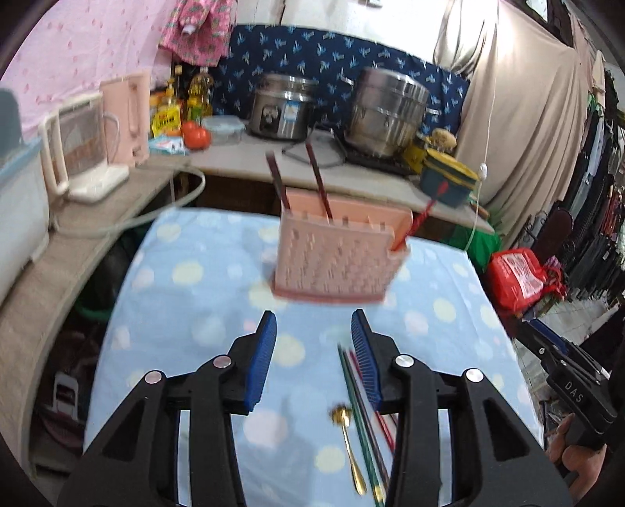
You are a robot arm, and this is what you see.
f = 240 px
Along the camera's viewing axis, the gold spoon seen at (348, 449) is 20.1 centimetres out.
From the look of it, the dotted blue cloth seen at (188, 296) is 31.4 centimetres from the camera.
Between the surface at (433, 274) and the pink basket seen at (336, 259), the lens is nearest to the pink basket seen at (336, 259).
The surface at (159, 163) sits 48.8 centimetres from the camera.
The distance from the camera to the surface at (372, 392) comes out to 7.1 centimetres.
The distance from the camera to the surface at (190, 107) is 71.5 centimetres.
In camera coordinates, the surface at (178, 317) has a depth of 28.5 centimetres.
